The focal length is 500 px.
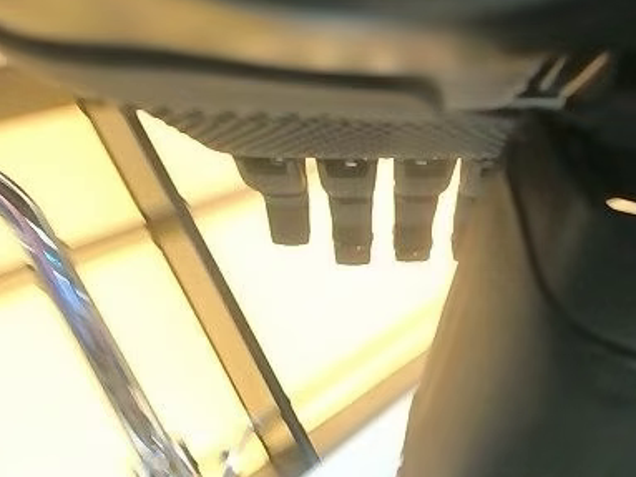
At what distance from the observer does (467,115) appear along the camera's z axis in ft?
0.217

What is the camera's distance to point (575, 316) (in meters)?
0.051

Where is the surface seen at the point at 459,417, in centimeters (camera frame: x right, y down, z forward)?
(2.0, 2.6, 6.8)

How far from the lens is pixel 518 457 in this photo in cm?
6.3

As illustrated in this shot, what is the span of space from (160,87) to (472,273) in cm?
4.6

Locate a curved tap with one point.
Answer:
(65,288)

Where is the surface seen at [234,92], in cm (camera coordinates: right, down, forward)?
(-1.0, -1.8, 6.9)

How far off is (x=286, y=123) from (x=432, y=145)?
0.073 ft

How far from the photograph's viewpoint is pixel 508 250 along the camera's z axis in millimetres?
58

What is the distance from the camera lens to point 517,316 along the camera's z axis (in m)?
0.057

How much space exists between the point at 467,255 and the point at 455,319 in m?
0.010

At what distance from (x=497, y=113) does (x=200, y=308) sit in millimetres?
518

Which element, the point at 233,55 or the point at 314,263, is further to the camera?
the point at 314,263

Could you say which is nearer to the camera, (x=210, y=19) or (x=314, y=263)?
(x=210, y=19)

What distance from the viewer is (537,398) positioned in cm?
5.8

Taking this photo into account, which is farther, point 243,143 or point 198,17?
point 243,143

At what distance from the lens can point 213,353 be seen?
562 mm

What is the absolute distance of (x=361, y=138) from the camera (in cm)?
8.1
